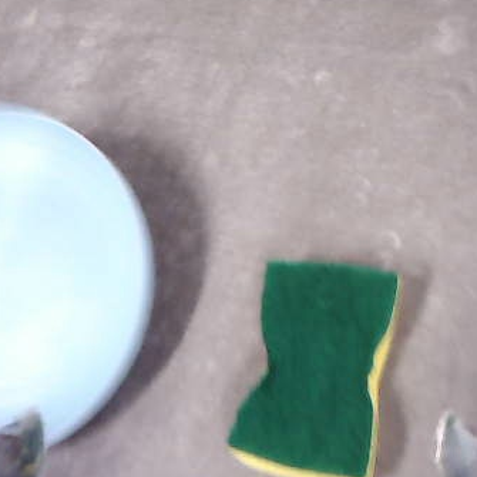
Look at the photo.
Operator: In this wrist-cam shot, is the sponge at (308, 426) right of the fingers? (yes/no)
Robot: Yes.
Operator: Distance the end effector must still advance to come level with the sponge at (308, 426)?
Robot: 136 millimeters.
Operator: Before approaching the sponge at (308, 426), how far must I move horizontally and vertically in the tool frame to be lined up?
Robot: Right 29 millimeters, down 83 millimeters.
